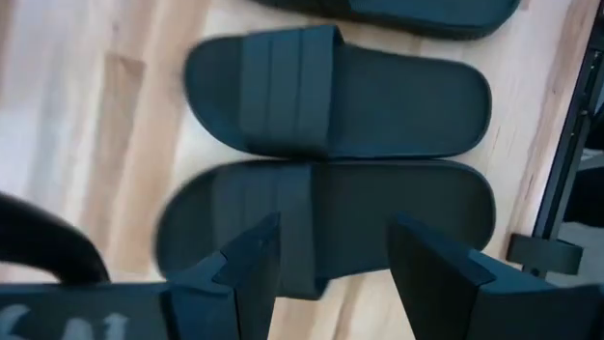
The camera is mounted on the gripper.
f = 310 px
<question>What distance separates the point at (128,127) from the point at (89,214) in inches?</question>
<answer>3.6</answer>
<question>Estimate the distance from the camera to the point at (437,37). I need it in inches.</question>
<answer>10.2</answer>
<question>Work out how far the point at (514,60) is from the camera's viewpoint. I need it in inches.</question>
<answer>10.3</answer>
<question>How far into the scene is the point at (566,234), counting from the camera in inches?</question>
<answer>10.4</answer>
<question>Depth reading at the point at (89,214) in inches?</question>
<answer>11.5</answer>
